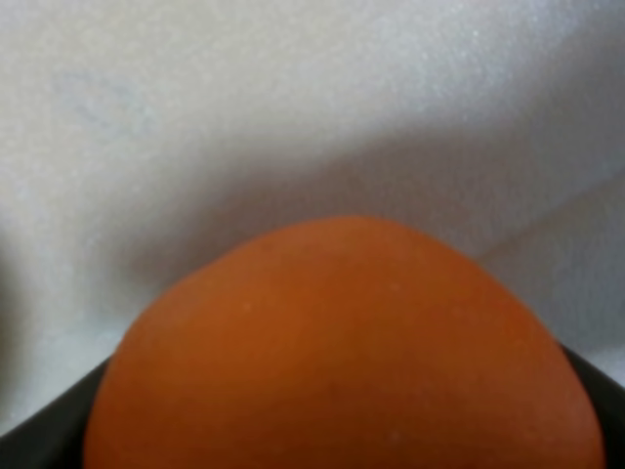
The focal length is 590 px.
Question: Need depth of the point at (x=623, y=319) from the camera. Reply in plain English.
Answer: The distance from the camera to the point at (x=623, y=319) is 11.4 centimetres.

